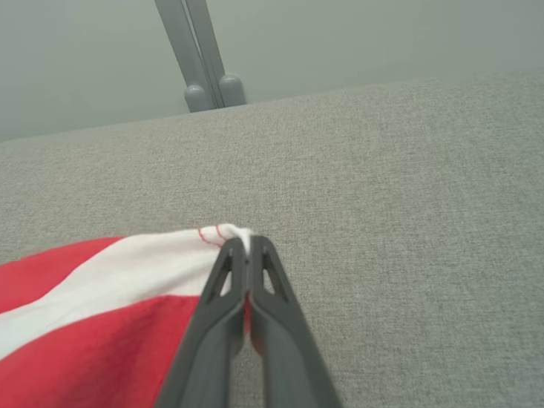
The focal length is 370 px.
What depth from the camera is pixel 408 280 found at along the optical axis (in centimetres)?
18.1

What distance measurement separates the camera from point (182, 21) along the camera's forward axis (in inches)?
19.97

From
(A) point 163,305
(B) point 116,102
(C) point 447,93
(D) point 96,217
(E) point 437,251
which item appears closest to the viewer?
(A) point 163,305

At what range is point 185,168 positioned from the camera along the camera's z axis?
260 mm

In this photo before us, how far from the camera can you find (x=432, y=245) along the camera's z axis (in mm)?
193

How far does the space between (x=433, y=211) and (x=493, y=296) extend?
5.3 cm

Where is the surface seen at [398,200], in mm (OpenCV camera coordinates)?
(71, -2, 215)

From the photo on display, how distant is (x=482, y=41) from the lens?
0.550m

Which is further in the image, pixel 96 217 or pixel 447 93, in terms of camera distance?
pixel 447 93

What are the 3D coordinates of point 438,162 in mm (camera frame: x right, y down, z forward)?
(99, -25, 232)

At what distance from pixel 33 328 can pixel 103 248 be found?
0.047 m

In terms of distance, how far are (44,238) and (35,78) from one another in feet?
1.477

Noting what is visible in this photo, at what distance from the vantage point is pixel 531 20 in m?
0.529

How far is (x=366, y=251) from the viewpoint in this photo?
19.4 centimetres

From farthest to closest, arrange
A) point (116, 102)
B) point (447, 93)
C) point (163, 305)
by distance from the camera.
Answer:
1. point (116, 102)
2. point (447, 93)
3. point (163, 305)

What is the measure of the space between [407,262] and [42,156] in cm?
30.1

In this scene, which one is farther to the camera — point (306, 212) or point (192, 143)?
point (192, 143)

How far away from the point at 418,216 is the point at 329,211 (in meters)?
0.047

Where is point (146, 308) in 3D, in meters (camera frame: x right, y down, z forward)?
(-0.052, 0.044, 0.148)

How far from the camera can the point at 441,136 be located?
24.7 centimetres

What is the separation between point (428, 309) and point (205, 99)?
50.1 cm

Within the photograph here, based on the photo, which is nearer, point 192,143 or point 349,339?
point 349,339

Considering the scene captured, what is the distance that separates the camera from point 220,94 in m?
0.594
